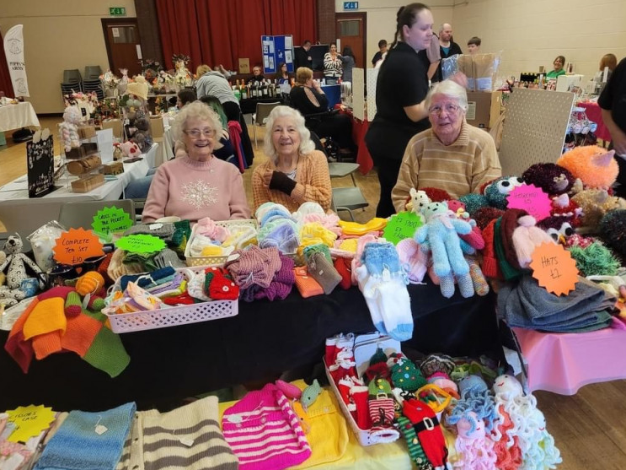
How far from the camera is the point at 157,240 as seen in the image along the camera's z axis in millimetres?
1537

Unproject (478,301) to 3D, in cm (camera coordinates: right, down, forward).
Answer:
(59, 24, 153)

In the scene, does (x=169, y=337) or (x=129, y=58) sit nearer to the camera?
(x=169, y=337)

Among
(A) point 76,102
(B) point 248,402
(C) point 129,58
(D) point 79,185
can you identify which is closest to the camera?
(B) point 248,402

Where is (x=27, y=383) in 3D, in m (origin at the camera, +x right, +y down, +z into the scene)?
(-0.94, 0.49, 1.40)

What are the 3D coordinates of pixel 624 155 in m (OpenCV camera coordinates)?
(1.69, -0.43, 2.32)

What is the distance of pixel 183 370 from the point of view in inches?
57.6

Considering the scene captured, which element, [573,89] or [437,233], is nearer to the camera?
[437,233]

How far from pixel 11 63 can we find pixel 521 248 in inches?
193

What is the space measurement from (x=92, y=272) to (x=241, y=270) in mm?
530

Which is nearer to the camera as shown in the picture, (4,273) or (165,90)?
(4,273)

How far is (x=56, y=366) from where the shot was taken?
1.38 metres

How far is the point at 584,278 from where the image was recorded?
1.41 m

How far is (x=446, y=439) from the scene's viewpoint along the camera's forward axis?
4.37 ft

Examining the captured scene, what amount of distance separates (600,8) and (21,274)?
9.16 m

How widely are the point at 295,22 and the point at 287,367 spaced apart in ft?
40.5

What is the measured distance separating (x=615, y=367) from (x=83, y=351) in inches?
67.0

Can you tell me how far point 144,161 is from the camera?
3.71m

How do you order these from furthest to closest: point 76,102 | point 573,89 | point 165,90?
point 165,90 → point 573,89 → point 76,102

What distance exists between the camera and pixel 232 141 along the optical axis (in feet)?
14.6

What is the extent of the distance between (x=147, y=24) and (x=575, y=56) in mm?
10412

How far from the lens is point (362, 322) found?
4.86 feet

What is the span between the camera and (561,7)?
8215mm
